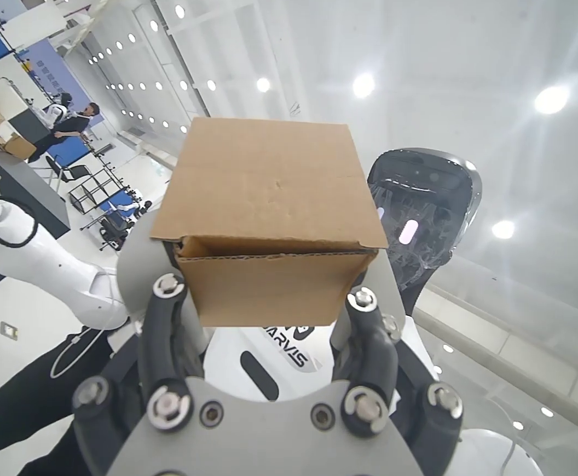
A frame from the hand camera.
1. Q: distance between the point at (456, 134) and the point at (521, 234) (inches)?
Roughly 79.4 inches.
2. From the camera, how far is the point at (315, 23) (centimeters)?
Roughly 464.2 centimeters.
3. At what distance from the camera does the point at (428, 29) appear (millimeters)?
Roughly 4030 millimeters.
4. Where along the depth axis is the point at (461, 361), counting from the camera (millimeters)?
Roughly 5425 millimeters.
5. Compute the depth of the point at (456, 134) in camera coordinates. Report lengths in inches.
Roughly 188.6 inches.
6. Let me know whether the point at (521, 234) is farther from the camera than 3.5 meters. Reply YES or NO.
YES.
